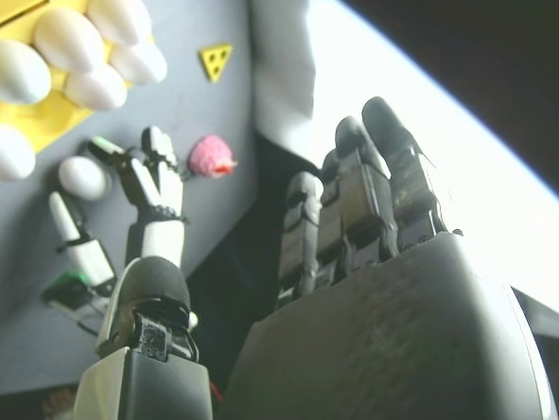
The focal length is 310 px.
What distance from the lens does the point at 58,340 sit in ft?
1.69

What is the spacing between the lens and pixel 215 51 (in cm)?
42.4

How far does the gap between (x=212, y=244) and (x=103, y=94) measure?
0.56 meters

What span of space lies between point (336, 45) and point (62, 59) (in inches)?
11.72

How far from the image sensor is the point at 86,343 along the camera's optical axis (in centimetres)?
59.3

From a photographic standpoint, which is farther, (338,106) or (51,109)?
(338,106)

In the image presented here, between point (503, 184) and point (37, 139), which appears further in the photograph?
point (503, 184)

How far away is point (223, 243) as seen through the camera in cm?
83.7

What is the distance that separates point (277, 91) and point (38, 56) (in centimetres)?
36.0

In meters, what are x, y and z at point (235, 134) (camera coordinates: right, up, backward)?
(-0.082, 0.140, -0.604)

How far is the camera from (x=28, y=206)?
0.34 metres

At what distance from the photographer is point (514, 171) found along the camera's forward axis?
391 mm

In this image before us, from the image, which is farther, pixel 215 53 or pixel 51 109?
pixel 215 53

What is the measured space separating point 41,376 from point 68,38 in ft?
1.81

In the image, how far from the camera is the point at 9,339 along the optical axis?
1.393 ft

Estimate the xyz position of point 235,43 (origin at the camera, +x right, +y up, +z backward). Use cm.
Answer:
(-6.1, 23.3, -45.6)

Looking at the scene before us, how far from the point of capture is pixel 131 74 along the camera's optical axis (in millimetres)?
292

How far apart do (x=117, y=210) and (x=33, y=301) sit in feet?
0.51

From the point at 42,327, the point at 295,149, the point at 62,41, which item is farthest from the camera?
the point at 295,149

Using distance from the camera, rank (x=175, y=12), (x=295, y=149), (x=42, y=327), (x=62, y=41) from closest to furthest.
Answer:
(x=62, y=41) < (x=175, y=12) < (x=42, y=327) < (x=295, y=149)

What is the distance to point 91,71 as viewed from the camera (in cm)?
25.3

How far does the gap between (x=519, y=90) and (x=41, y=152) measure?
0.49 m

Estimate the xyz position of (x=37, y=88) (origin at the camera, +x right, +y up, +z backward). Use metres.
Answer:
(-0.161, 0.081, -0.225)
